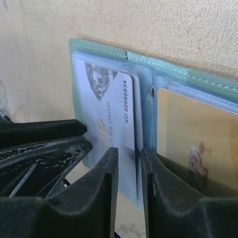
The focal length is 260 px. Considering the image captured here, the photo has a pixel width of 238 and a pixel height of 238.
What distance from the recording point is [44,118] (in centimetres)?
29.1

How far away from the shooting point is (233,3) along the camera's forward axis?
89 millimetres

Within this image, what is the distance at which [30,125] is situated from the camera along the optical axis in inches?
6.95

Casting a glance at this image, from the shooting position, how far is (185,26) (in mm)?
108

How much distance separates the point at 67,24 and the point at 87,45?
3.0cm

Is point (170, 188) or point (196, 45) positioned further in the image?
point (196, 45)

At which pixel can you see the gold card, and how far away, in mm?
(217, 138), 105 mm

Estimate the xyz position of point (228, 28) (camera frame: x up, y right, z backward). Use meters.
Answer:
(0.033, 0.040, -0.092)

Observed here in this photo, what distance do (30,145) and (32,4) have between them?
0.431 feet

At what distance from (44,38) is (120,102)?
0.389 ft

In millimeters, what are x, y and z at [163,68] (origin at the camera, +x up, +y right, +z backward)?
(23, 21, -121)

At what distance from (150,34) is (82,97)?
0.073 m

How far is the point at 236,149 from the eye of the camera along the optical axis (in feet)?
0.323

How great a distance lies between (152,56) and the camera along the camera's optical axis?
0.128m

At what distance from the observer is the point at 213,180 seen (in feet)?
0.373

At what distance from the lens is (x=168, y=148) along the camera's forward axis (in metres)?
0.132

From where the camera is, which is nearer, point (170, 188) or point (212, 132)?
point (170, 188)

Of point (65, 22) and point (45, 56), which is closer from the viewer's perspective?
point (65, 22)
